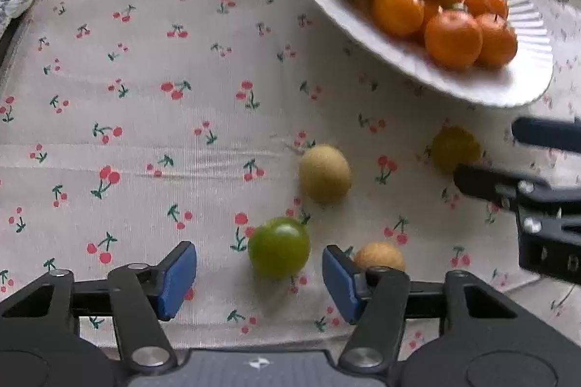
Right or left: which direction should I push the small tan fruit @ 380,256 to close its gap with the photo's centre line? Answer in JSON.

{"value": "left"}

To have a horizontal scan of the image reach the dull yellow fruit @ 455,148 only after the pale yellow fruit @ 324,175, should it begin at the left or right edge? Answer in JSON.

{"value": "left"}

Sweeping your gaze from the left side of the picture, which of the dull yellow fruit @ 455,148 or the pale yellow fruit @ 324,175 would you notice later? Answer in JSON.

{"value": "the dull yellow fruit"}

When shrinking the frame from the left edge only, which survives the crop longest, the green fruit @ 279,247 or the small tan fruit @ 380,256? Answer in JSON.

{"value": "the small tan fruit"}

